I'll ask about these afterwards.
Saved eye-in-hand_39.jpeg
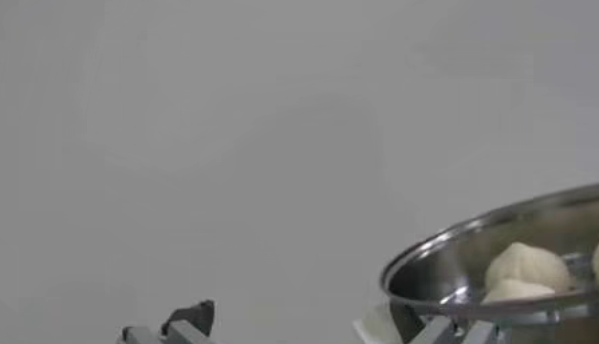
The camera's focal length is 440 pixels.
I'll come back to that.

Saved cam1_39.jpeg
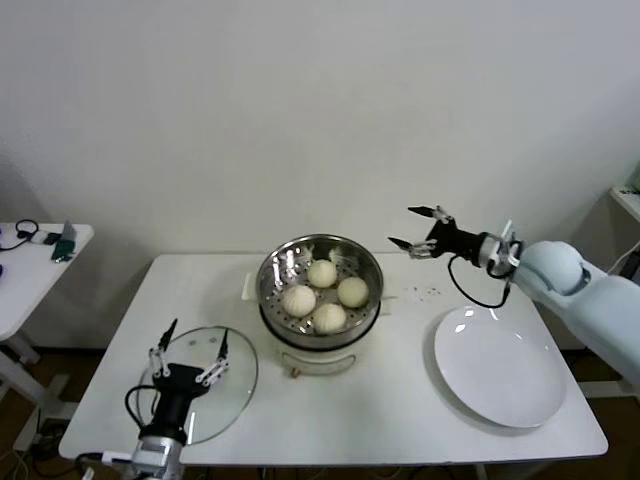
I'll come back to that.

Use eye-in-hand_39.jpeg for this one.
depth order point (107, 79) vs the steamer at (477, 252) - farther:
point (107, 79)
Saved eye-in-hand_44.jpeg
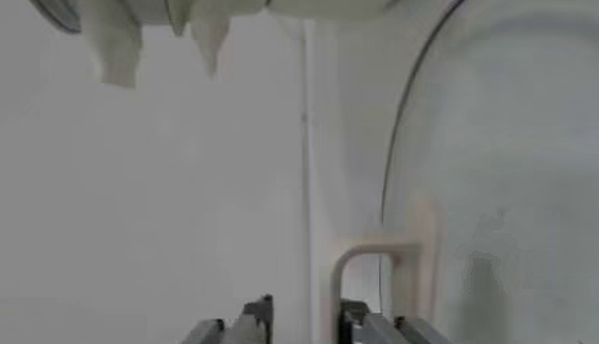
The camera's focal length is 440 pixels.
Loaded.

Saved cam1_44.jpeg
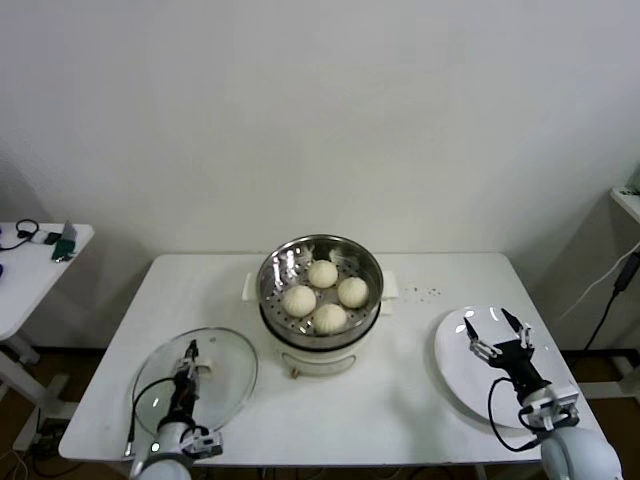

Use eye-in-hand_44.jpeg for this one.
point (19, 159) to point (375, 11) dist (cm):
47.9
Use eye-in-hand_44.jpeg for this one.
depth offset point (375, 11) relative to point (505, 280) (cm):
10.2
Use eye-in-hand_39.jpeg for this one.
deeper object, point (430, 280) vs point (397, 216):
point (397, 216)
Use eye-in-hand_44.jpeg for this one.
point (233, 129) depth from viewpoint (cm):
59.4
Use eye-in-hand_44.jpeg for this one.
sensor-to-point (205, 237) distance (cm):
60.9
